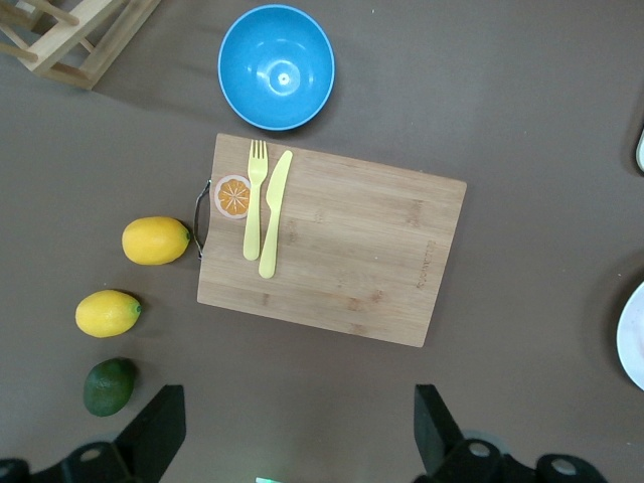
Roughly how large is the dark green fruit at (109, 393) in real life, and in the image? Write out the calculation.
Real span ≈ 7.6 cm
Opposite edges: (109, 359), (109, 415)
Span in the image = 415 - 359 = 56 px
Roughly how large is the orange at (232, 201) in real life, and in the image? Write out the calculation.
Real span ≈ 5.5 cm
Opposite edges: (232, 175), (232, 217)
Span in the image = 217 - 175 = 42 px
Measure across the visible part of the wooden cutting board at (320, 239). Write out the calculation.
Real span ≈ 32.2 cm
Opposite edges: (211, 217), (445, 265)
Span in the image = sqrt((445 - 211)^2 + (265 - 217)^2) = 239 px
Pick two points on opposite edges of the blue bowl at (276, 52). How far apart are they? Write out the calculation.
Real span ≈ 13.4 cm
Opposite edges: (218, 67), (334, 67)
Span in the image = 334 - 218 = 116 px
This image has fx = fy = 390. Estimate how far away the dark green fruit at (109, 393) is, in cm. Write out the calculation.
Distance from the camera = focal length * real span / span in the image = 390 * 7.6 / 56 = 52.9 cm
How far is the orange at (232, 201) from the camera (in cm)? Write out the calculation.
Distance from the camera = focal length * real span / span in the image = 390 * 5.5 / 42 = 51.1 cm
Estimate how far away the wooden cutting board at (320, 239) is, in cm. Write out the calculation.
Distance from the camera = focal length * real span / span in the image = 390 * 32.2 / 239 = 52.5 cm
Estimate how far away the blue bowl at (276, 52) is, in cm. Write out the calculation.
Distance from the camera = focal length * real span / span in the image = 390 * 13.4 / 116 = 45.1 cm
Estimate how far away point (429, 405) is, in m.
0.131
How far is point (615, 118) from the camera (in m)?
0.486
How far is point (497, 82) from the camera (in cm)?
48.3
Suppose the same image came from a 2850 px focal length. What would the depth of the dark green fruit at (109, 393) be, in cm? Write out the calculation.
Distance from the camera = focal length * real span / span in the image = 2850 * 7.6 / 56 = 386.8 cm
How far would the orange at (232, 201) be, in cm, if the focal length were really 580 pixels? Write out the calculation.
Distance from the camera = focal length * real span / span in the image = 580 * 5.5 / 42 = 76.0 cm
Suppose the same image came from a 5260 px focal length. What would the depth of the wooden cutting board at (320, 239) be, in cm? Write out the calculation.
Distance from the camera = focal length * real span / span in the image = 5260 * 32.2 / 239 = 708.7 cm
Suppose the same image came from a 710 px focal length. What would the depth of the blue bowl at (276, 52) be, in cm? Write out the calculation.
Distance from the camera = focal length * real span / span in the image = 710 * 13.4 / 116 = 82.0 cm
